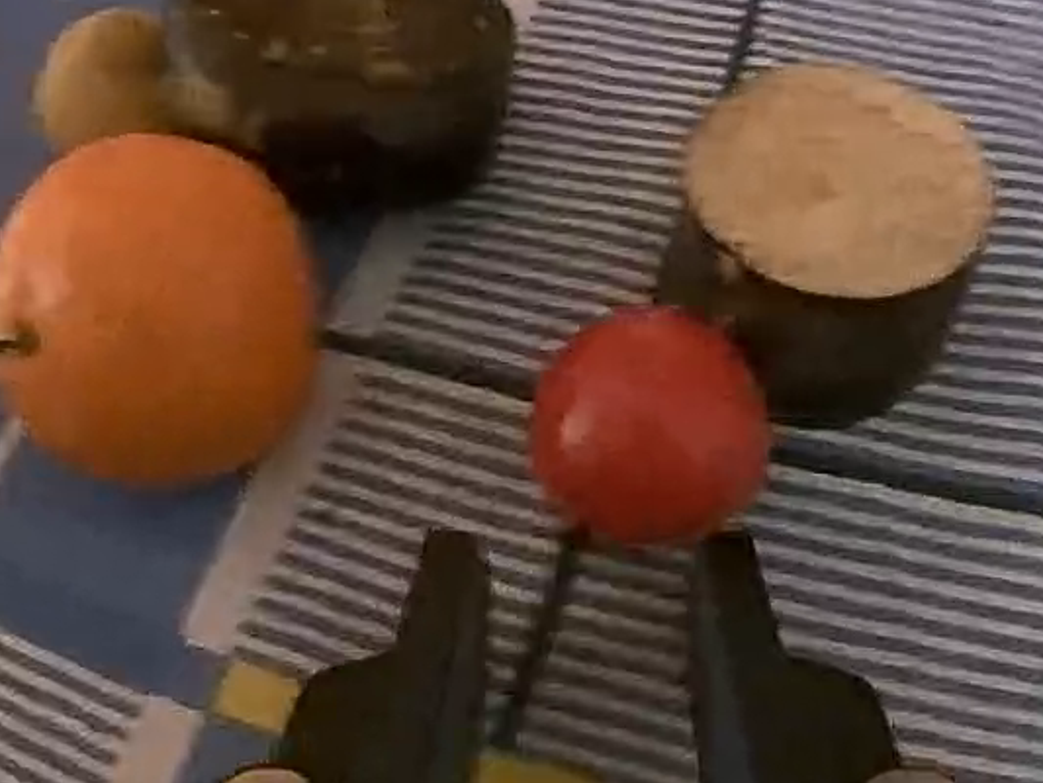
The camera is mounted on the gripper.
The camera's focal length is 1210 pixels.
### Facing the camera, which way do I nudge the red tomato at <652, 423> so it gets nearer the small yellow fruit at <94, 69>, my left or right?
Right.

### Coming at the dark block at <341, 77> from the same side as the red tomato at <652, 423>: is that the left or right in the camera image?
Right.

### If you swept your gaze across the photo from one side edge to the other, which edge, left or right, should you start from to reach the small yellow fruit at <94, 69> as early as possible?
Left.

